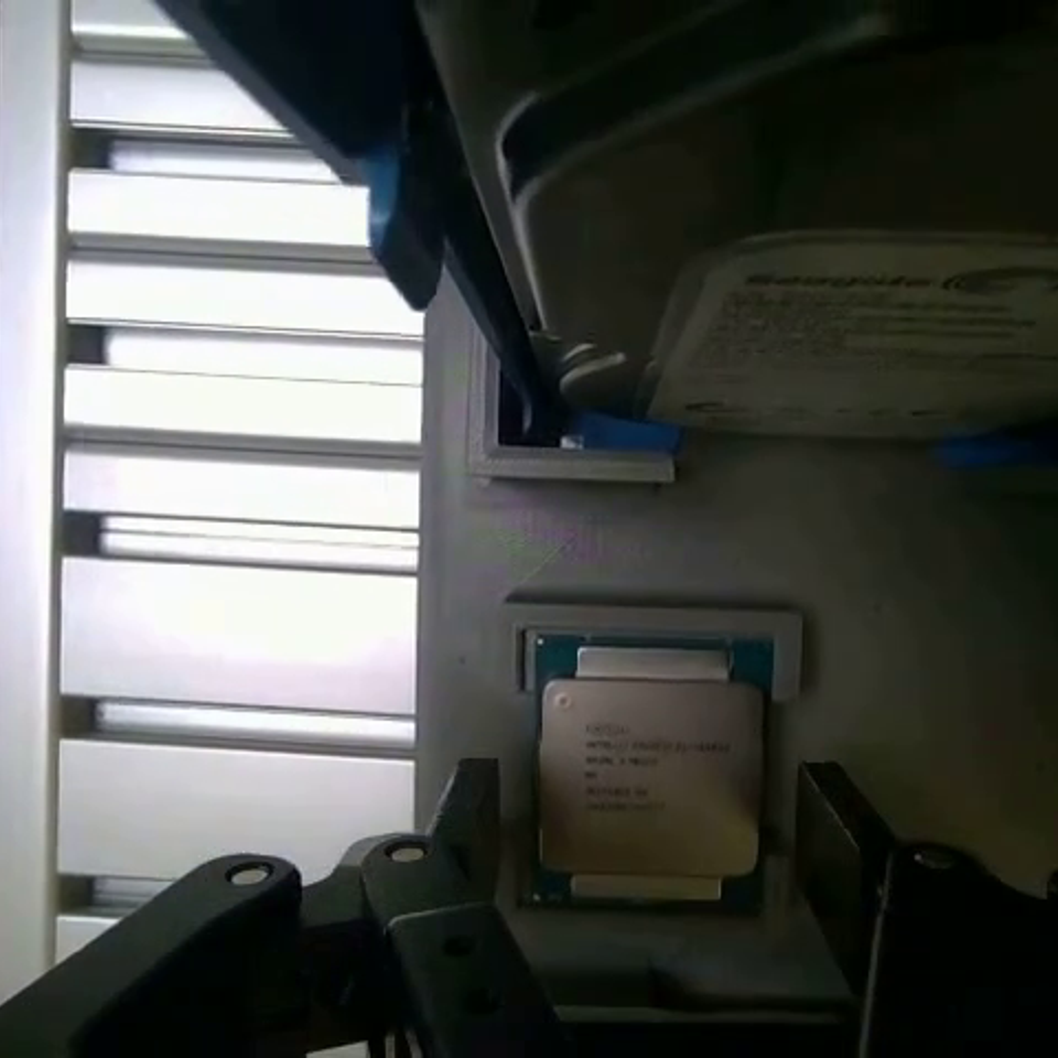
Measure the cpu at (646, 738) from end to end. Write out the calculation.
Actual span ~ 5.1 cm
Opposite edges: (641, 903), (650, 641)
Span in the image = sqrt((650 - 641)**2 + (903 - 641)**2) = 262 px
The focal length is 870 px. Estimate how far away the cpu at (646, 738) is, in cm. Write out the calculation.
Distance from the camera = focal length * actual span / span in the image = 870 * 5.1 / 262 = 16.9 cm
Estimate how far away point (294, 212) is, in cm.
17.9
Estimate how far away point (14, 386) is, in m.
0.182
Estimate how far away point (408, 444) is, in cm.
18.0
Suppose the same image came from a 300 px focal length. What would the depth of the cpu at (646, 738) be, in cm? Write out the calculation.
Distance from the camera = focal length * actual span / span in the image = 300 * 5.1 / 262 = 5.8 cm
